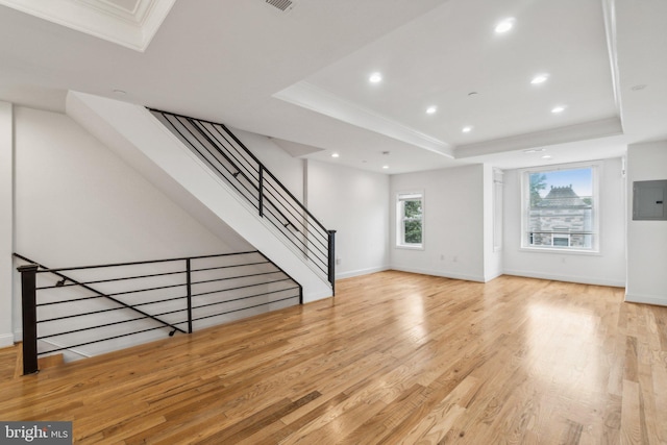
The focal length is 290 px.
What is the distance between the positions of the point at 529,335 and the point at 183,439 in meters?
3.56

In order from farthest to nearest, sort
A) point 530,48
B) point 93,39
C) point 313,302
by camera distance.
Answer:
point 313,302 → point 530,48 → point 93,39

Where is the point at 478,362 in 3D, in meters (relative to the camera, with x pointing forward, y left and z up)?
(2.75, -1.36, -1.31)

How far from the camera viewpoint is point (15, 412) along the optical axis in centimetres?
202

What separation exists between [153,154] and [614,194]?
784 centimetres

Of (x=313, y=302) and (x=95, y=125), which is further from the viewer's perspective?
(x=313, y=302)

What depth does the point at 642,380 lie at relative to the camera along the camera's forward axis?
2414mm

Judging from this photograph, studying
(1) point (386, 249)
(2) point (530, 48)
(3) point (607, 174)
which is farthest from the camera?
(1) point (386, 249)

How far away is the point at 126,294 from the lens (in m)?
3.91

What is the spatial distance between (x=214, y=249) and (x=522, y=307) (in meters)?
4.82

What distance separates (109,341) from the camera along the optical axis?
3.88 meters

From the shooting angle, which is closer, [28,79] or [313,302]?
[28,79]

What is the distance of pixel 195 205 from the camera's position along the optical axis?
3729 millimetres

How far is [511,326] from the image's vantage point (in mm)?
3652

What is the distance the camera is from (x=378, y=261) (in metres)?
7.60

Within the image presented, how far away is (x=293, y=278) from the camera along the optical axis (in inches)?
177

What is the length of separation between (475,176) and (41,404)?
7090 millimetres

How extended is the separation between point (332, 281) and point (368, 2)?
4.14m

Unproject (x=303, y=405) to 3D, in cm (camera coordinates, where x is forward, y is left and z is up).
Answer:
(211, 21, -132)

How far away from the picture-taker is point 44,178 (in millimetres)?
3383

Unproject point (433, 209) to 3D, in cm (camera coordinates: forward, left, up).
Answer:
(711, -242, 30)

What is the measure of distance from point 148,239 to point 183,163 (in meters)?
1.42
